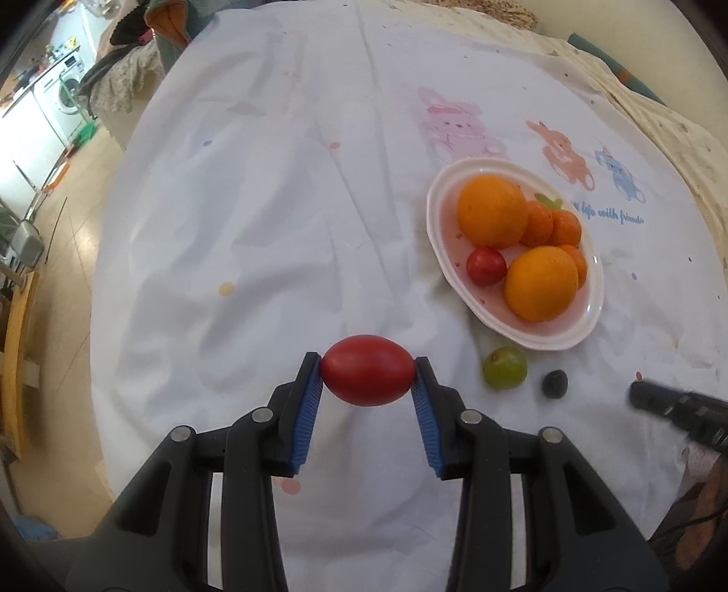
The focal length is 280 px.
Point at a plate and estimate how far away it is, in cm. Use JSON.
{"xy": [587, 328], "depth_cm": 18.4}
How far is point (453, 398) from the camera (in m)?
0.089
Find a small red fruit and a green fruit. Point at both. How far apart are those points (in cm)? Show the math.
Small red fruit: at (486, 267), depth ≈ 20.0 cm
Green fruit: at (504, 367), depth ≈ 16.6 cm
Difference across the image ≈ 7.0 cm
Depth difference = 20.0 − 16.6 = 3.4 cm
Total distance = √(difference across the image² + depth difference²) = √(7.0² + 3.4²) = 7.8 cm
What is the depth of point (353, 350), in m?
0.108
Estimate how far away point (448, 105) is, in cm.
30.5
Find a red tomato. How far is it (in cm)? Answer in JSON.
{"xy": [367, 370], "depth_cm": 10.4}
